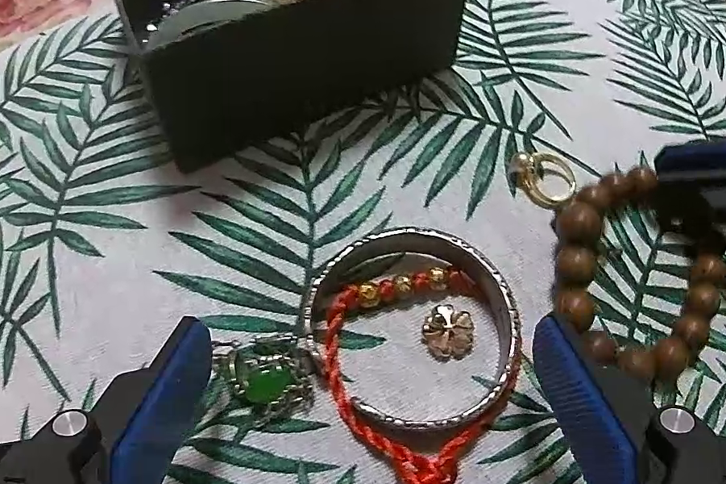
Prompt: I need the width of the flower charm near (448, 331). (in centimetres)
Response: 1.5 centimetres.

